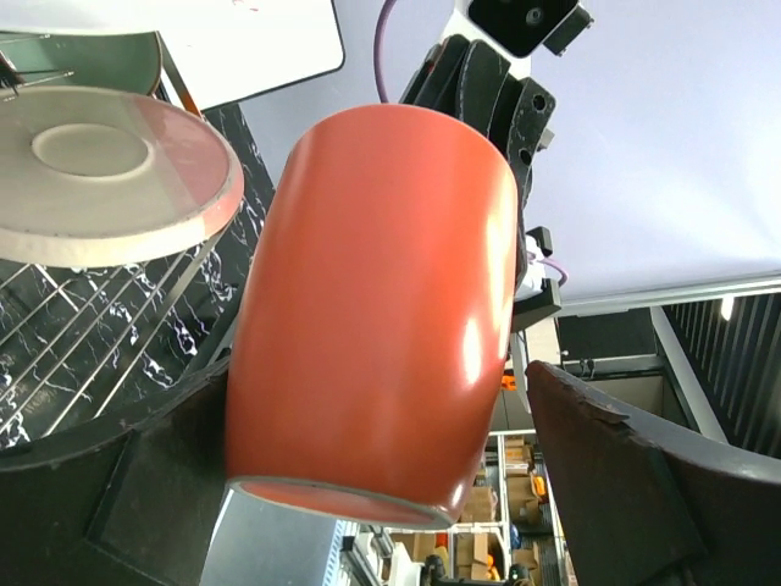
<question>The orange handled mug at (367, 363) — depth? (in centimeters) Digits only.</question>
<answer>10.0</answer>
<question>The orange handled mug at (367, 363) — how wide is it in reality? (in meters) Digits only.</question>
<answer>0.068</answer>
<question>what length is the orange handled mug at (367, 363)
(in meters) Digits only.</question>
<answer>0.112</answer>
